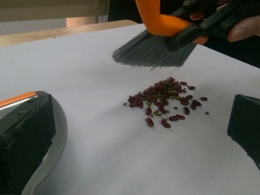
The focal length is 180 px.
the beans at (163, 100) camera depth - 30 centimetres.
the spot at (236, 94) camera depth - 38 centimetres.
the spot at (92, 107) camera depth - 26 centimetres.
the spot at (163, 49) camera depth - 25 centimetres.
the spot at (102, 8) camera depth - 172 centimetres.
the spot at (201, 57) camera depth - 50 centimetres.
